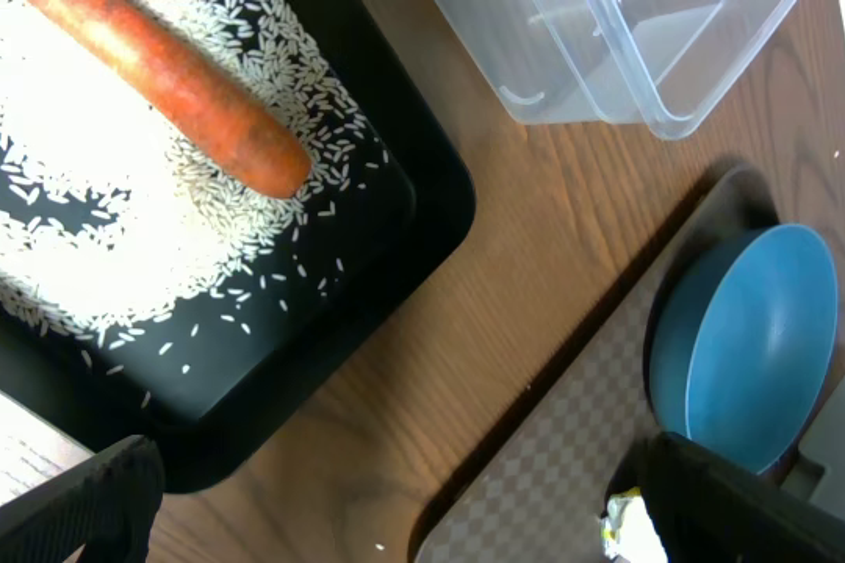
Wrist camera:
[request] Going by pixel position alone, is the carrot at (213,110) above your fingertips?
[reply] yes
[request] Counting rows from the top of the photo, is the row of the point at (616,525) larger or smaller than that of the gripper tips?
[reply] larger
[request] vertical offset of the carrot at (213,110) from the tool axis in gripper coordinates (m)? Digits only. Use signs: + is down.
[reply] -0.047
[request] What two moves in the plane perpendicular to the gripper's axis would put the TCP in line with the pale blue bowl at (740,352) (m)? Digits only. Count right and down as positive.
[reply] 0.289, 0.171
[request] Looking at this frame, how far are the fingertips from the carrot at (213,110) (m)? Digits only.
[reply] 0.151
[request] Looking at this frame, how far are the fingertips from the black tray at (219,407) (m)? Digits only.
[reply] 0.163
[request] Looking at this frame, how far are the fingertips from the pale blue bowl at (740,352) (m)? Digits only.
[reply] 0.443
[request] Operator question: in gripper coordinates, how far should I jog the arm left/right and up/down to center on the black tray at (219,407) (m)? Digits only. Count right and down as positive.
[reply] -0.084, 0.082
